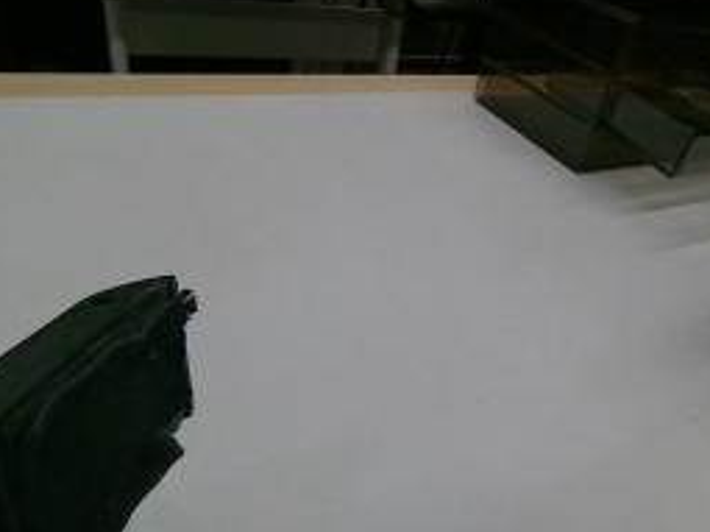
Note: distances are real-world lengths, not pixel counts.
<question>Please compute the straight-line distance between the point at [485, 249] and the point at [196, 190].</question>
<answer>Measured in 3D, the distance from the point at [485, 249] to the point at [196, 190] is 15.4cm.</answer>
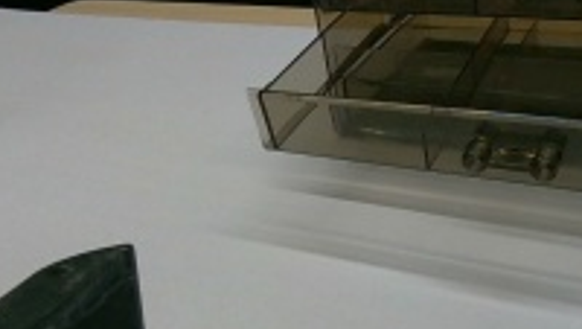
<question>Please compute the straight-line distance between the point at [289, 216] and the point at [193, 132].</question>
<answer>Measured in 3D, the distance from the point at [289, 216] to the point at [193, 132] is 11.8cm.</answer>
